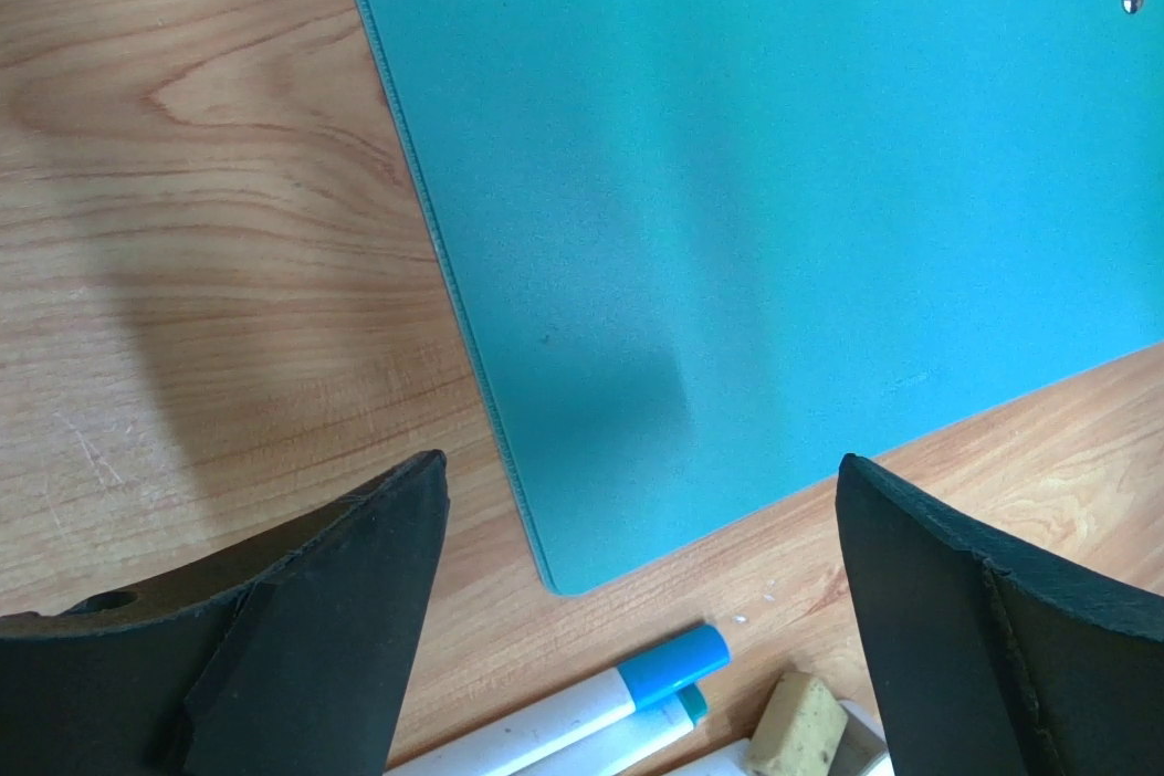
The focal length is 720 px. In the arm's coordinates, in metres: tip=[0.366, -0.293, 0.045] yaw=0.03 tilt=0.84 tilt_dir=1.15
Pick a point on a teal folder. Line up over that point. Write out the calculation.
Teal folder: at (790, 229)
Where the gripper would land: (586, 445)
Offset right in the picture ≈ 0.056 m
Offset up in the picture ≈ 0.054 m
Picture right, in the arm's axes = (cos(yaw), sin(yaw)) = (cos(0.03), sin(0.03)) = (1.000, 0.030)
Picture up, in the arm's axes = (-sin(yaw), cos(yaw)) = (-0.030, 1.000)
Move = offset right × picture right + offset up × picture up = 0.056 × (1.000, 0.030) + 0.054 × (-0.030, 1.000) = (0.054, 0.056) m
Target = tip + move = (0.366, -0.293) + (0.054, 0.056) = (0.420, -0.237) m
Length of the move = √(0.054² + 0.056²) = 0.078 m
Lined up already (within 0.02 m)? 0.078 ≥ 0.02, so no
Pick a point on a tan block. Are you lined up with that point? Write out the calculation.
Tan block: at (797, 720)
Where the gripper would land: (586, 445)
Offset right in the picture ≈ 0.060 m
Offset up in the picture ≈ -0.083 m
Picture right, in the arm's axes = (cos(yaw), sin(yaw)) = (cos(0.03), sin(0.03)) = (1.000, 0.030)
Picture up, in the arm's axes = (-sin(yaw), cos(yaw)) = (-0.030, 1.000)
Move = offset right × picture right + offset up × picture up = 0.060 × (1.000, 0.030) + (-0.083) × (-0.030, 1.000) = (0.062, -0.081) m
Target = tip + move = (0.366, -0.293) + (0.062, -0.081) = (0.428, -0.374) m
Length of the move = √(0.062² + (-0.081)²) = 0.102 m
Lined up (within 0.02 m)? 0.102 ≥ 0.02, so no
